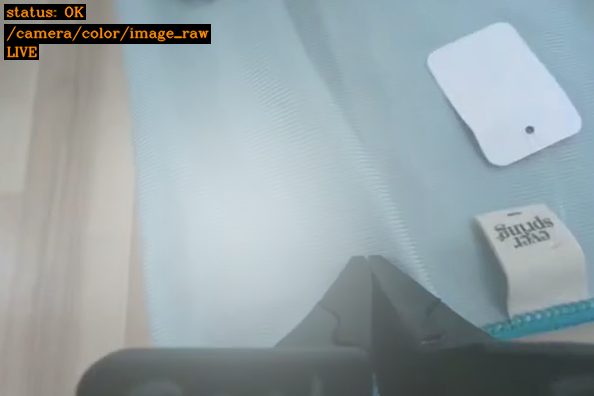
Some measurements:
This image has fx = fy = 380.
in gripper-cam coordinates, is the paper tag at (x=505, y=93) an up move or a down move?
Up.
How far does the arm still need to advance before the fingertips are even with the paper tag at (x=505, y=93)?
4.2 cm.
